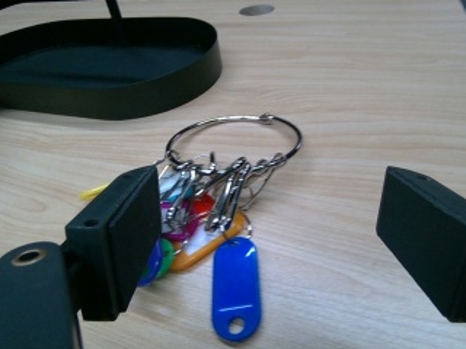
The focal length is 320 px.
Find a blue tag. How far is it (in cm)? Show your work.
Pixel: (236, 301)
Edge pixels: (213, 289), (258, 289)
Size in pixels = 258 - 213 = 45 px
Physical size ~ 2.0 cm
Distance = focal length * physical size / size in pixels = 320 * 2.0 / 45 = 14.2 cm
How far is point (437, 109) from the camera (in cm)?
22.4
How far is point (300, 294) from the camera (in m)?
0.138
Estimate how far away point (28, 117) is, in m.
0.286
